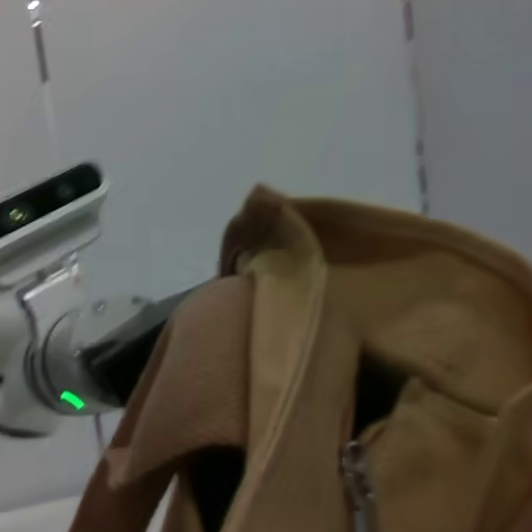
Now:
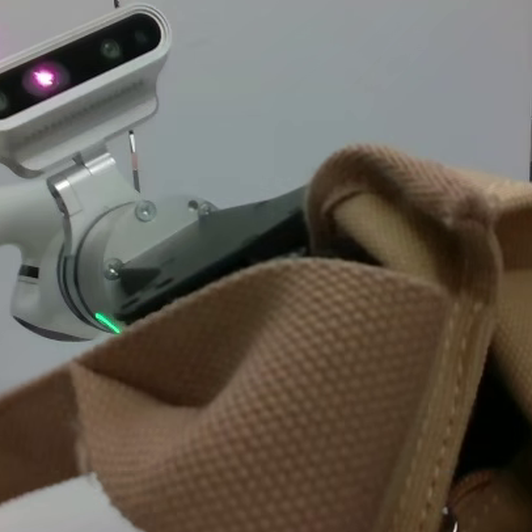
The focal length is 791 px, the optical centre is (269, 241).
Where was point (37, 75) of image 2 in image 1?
[10, 211]
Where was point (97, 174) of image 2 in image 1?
[56, 286]
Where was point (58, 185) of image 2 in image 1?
[25, 296]
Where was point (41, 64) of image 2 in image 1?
[13, 203]
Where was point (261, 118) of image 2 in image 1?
[188, 240]
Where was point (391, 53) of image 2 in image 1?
[297, 178]
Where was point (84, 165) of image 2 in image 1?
[45, 279]
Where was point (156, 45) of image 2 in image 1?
[99, 185]
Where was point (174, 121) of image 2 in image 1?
[110, 246]
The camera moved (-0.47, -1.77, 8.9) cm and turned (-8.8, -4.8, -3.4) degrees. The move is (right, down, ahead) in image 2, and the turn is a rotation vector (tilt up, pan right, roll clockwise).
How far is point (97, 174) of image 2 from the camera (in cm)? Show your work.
In image 1: (56, 286)
Lens distortion: small
With the camera's turn undone = (56, 286) rotated by (8.8, 4.8, 3.4) degrees = (126, 154)
Parallax in x = 126 - 97 = 29 px
Pixels from centre = 126 - 269 = -143 px
Depth = (focal length * move right - pixels from centre * move ahead) / parallax = (791 * (-0.47) - (-143) * 8.9) / 29 = (-371.77 - (-1272.7)) / 29 = 900.93 / 29 = 31.1 cm
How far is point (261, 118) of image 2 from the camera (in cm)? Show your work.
In image 1: (188, 240)
Lens distortion: small
With the camera's turn undone = (188, 240) rotated by (8.8, 4.8, 3.4) degrees = (258, 115)
Parallax in x = 258 - 261 = -3 px, too small to triangulate
Estimated depth ~ 76.0 cm
